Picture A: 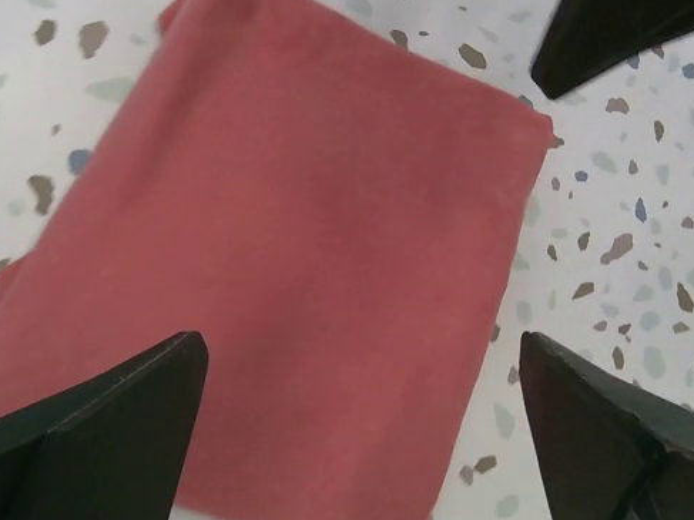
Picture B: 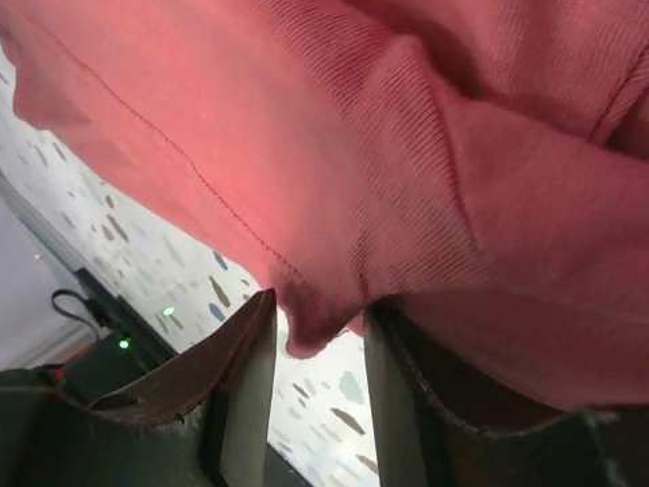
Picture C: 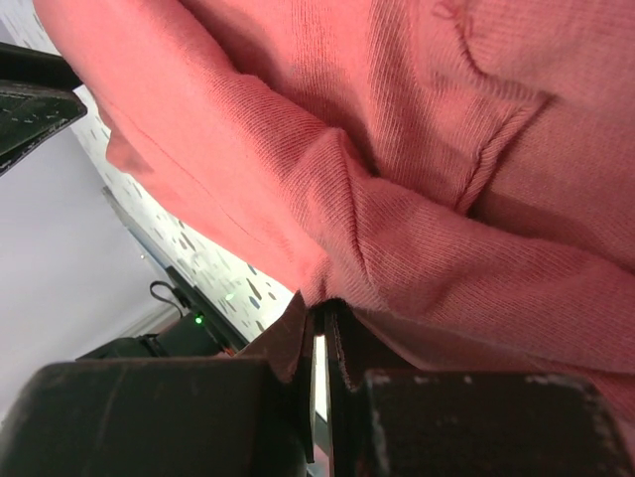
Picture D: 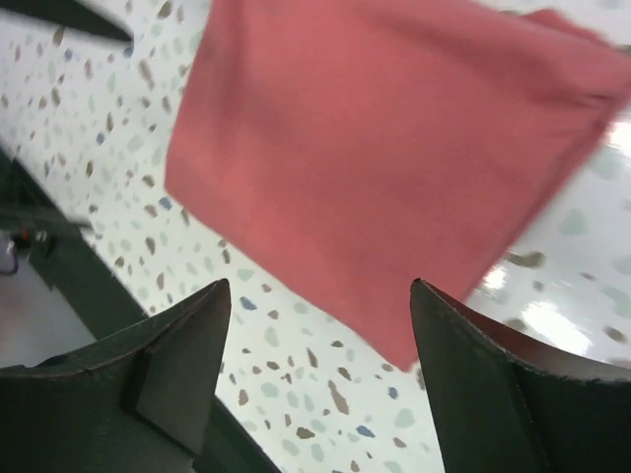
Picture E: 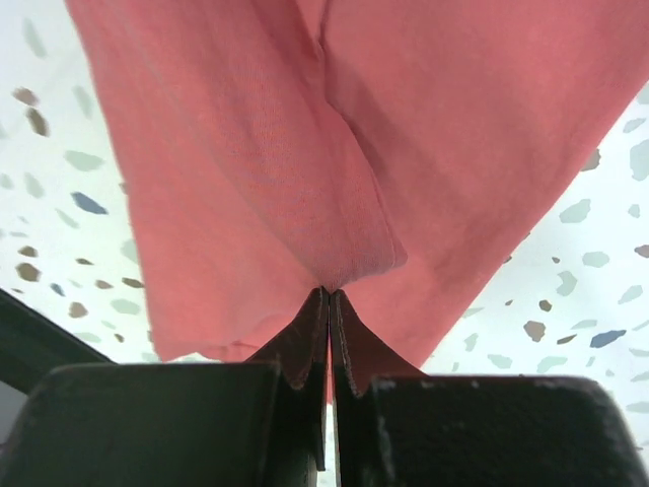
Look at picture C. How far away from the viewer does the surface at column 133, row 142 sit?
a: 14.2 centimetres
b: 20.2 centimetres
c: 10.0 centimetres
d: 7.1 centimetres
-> b: 20.2 centimetres
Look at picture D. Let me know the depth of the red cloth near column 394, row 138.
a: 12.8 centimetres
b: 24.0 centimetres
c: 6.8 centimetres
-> b: 24.0 centimetres
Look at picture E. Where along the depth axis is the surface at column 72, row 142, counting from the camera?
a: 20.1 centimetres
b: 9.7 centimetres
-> a: 20.1 centimetres
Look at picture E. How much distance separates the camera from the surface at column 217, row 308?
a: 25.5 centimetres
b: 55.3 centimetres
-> a: 25.5 centimetres
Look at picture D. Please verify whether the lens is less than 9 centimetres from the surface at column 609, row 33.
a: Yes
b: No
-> b: No
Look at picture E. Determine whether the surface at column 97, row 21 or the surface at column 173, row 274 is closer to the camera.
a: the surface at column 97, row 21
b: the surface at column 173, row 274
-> a: the surface at column 97, row 21
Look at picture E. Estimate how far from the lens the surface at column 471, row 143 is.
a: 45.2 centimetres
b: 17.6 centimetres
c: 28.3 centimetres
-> b: 17.6 centimetres
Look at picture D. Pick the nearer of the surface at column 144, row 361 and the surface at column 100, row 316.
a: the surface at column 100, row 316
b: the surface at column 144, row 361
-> b: the surface at column 144, row 361
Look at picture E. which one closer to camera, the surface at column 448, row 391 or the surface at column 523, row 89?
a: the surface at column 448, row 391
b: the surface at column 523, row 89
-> a: the surface at column 448, row 391
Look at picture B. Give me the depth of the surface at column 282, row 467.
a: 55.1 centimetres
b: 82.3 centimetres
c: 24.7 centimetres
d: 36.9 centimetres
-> d: 36.9 centimetres
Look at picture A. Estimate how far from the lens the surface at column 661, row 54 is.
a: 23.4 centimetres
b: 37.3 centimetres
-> b: 37.3 centimetres
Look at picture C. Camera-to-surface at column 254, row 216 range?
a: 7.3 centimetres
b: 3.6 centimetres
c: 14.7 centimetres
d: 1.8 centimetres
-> c: 14.7 centimetres
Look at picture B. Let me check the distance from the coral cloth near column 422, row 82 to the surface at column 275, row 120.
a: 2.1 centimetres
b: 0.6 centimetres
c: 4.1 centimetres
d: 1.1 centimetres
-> c: 4.1 centimetres
